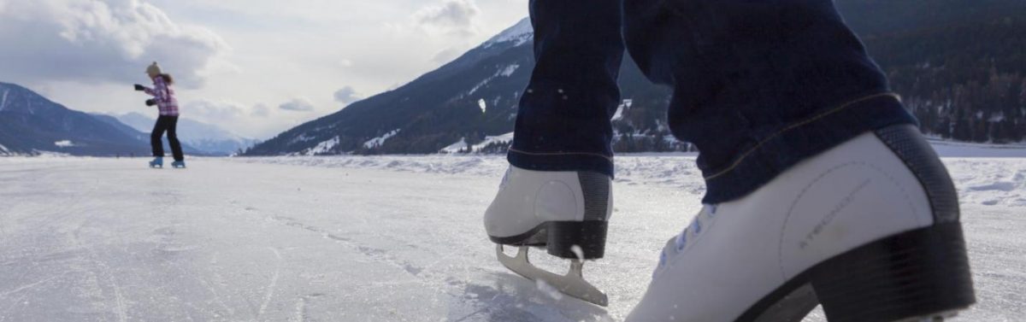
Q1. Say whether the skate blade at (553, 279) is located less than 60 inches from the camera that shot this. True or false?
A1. true

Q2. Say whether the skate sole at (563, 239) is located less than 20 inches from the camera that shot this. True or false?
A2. false

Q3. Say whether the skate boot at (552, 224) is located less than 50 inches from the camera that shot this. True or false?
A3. true

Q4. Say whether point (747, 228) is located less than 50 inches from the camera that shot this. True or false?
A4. true

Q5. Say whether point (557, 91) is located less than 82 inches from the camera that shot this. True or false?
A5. true

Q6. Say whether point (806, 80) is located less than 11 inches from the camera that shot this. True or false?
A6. false

